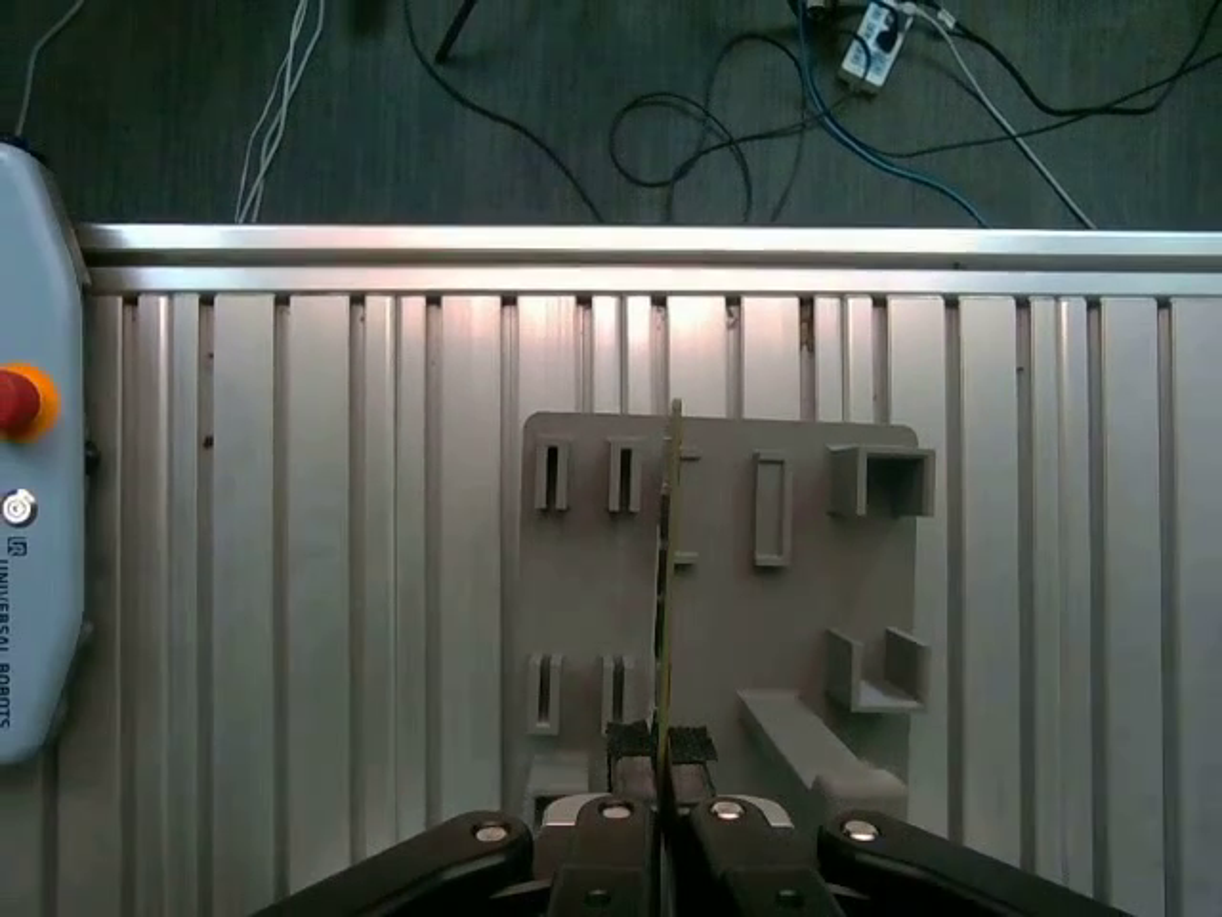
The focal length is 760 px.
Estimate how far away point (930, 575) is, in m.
0.401
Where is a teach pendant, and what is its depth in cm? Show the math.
Pixel: (29, 537)
Edges: (43, 167), (43, 746)
Size in the image = 746 − 167 = 579 px
True size ≈ 28.0 cm
Depth = focal length × true size ÷ size in the image = 760 × 28.0 ÷ 579 = 36.8 cm
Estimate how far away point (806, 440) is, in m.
0.393
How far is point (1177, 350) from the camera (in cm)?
41.0
